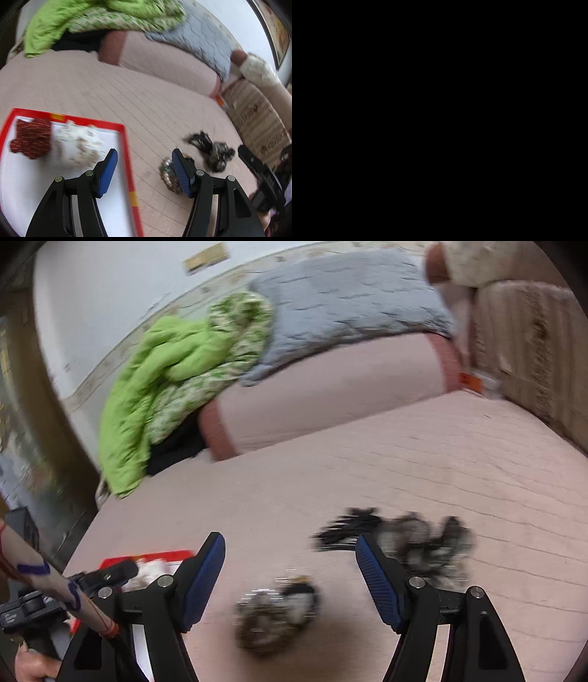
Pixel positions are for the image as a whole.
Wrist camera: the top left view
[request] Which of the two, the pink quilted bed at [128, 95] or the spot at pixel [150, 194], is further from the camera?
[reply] The pink quilted bed at [128, 95]
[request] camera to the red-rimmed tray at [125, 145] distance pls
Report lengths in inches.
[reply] 7.4 inches
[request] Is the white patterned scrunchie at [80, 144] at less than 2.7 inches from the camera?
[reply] No
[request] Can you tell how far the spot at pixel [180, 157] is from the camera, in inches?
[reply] 3.8 inches
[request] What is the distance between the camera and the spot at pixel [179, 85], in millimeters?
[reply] 585 millimeters
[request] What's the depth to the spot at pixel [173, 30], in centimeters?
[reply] 39.6 centimeters
